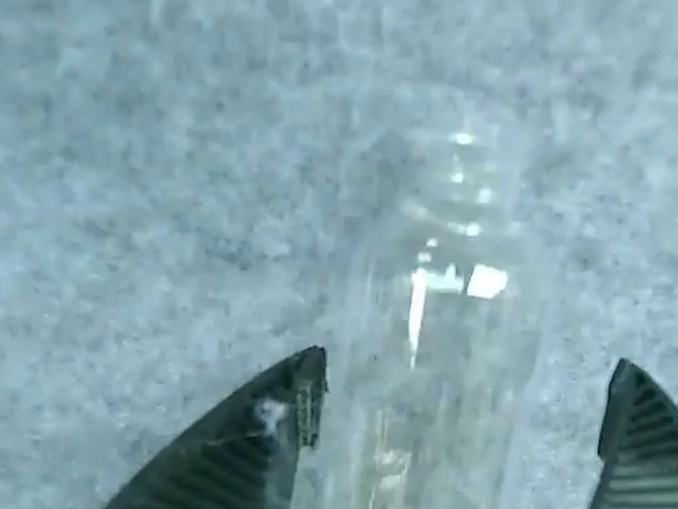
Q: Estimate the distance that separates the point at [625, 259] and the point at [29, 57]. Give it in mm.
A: Roughly 136 millimetres
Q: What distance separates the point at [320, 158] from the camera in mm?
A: Roughly 134 millimetres
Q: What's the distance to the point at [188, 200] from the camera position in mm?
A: Roughly 139 millimetres
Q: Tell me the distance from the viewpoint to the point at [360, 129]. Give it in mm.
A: Roughly 132 millimetres
